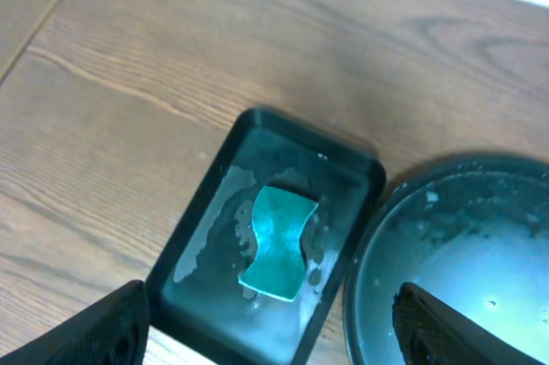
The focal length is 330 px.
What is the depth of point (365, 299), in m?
0.370
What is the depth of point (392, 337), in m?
0.360
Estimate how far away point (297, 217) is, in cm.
37.2
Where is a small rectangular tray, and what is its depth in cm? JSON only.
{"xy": [240, 325], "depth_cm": 37.3}
